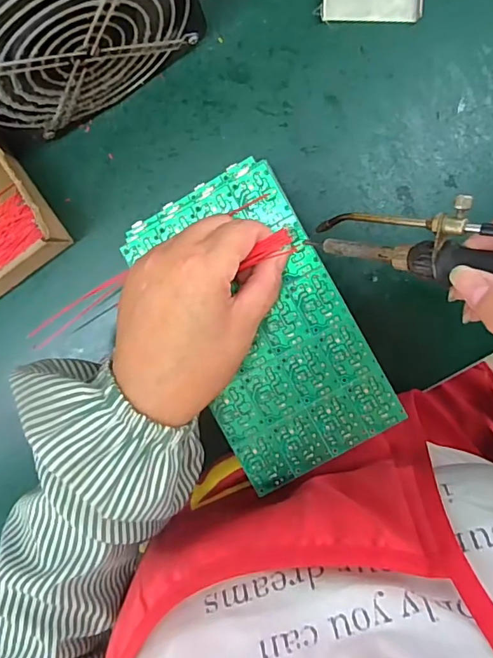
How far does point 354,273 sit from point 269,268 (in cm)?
10.9

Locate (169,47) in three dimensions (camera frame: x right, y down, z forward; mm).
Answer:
(-52, -191, 307)

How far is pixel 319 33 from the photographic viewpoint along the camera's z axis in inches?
12.74

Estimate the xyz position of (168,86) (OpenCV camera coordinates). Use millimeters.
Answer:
(-58, -181, 340)

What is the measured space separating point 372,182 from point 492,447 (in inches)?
9.48

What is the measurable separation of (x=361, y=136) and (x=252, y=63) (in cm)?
9.5

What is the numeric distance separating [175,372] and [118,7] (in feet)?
0.653

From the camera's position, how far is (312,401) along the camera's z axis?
29.8cm

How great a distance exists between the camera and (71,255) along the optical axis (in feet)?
1.204

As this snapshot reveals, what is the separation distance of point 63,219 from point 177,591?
0.867 ft

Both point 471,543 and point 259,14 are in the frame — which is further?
point 259,14

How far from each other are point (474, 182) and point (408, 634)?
0.279m

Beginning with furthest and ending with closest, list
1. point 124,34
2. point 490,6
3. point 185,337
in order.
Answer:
point 490,6
point 124,34
point 185,337

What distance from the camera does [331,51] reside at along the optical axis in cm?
32.5

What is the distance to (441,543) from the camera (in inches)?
9.15

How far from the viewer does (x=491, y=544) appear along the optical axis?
228 millimetres

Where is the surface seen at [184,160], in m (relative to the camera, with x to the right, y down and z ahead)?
(-0.046, -0.127, 0.349)

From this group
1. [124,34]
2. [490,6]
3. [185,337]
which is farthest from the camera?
[490,6]

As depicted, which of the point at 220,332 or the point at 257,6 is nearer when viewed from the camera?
the point at 220,332

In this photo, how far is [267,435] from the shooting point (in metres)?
0.303

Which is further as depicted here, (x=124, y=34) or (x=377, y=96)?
(x=377, y=96)

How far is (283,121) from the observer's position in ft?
1.105

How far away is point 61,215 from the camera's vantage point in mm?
364
